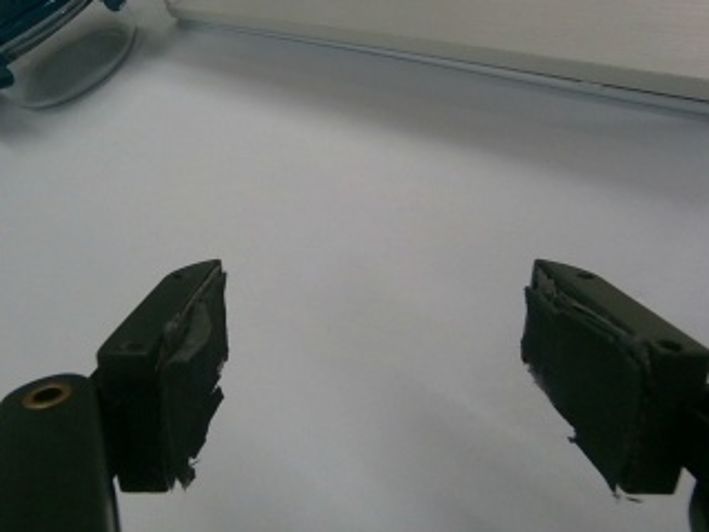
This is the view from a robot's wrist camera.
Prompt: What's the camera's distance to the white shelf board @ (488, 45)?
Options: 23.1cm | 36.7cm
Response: 23.1cm

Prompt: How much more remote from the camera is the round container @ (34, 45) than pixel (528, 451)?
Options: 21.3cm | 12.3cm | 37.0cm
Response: 21.3cm

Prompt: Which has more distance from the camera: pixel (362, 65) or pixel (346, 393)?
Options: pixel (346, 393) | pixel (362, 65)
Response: pixel (362, 65)

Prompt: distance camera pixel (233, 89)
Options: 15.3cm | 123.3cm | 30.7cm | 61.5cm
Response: 30.7cm

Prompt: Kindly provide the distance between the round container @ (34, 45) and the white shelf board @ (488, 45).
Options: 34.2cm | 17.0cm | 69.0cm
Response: 34.2cm

